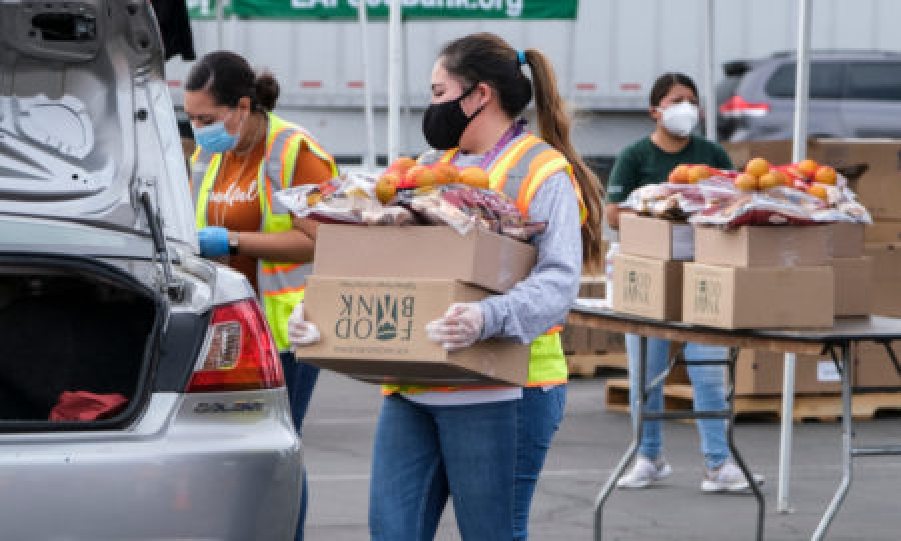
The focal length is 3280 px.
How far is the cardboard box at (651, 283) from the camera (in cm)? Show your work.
Opposite edges: (611, 287), (682, 287)
Physical size ≈ 25.8 cm
Size in pixels = 682 − 611 = 71 px
Distance from the camera = focal length × physical size / size in pixels = 3280 × 25.8 / 71 = 1191.9 cm
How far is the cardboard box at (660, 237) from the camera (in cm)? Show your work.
Opposite edges: (618, 232), (694, 245)
Physical size ≈ 28.3 cm
Size in pixels = √((694 − 618)² + (245 − 232)²) = 77 px
Distance from the camera = focal length × physical size / size in pixels = 3280 × 28.3 / 77 = 1205.5 cm
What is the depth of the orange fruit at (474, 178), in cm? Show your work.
Opposite edges: (459, 176), (487, 176)
Physical size ≈ 6.6 cm
Size in pixels = 487 − 459 = 28 px
Distance from the camera = focal length × physical size / size in pixels = 3280 × 6.6 / 28 = 773.1 cm
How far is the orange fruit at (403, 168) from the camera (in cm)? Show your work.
Opposite edges: (411, 157), (394, 177)
Physical size ≈ 6.1 cm
Size in pixels = √((411 − 394)² + (177 − 157)²) = 26 px
Distance from the camera = focal length × physical size / size in pixels = 3280 × 6.1 / 26 = 769.5 cm
